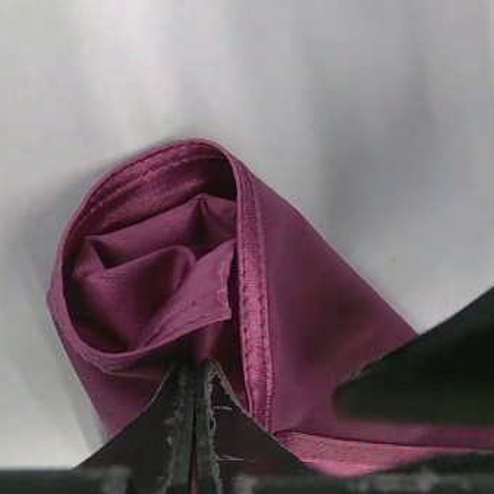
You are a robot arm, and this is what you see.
the cloth at (185,260) forward distance from tips along the gripper's axis - 1.8 cm
